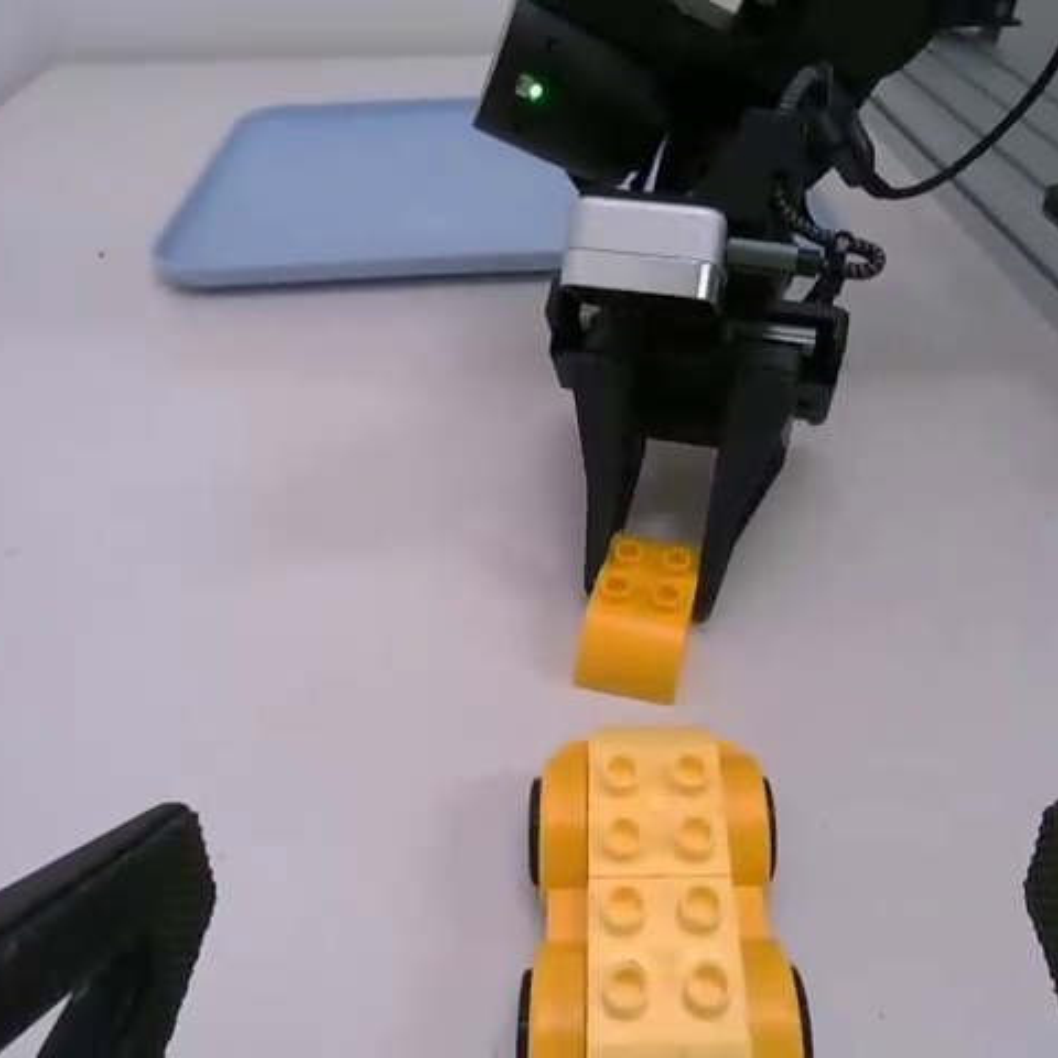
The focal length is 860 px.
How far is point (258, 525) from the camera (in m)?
0.32
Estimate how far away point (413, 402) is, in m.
0.38
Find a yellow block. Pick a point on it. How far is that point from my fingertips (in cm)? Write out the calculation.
Where the fingertips would meet: at (627, 849), depth ≈ 9.5 cm
Yellow block: at (655, 776), depth ≈ 20.5 cm
Forward = object depth - fingertip depth = 20.5 - 9.5 = 11.0 cm
Right of the fingertips ≈ 0.7 cm
Down from the fingertips ≈ 2.3 cm
Total distance = sqrt(forward^2 + right^2 + down^2) = sqrt(11.0^2 + 0.7^2 + 2.3^2) = 11.3 cm
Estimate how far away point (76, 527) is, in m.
0.32
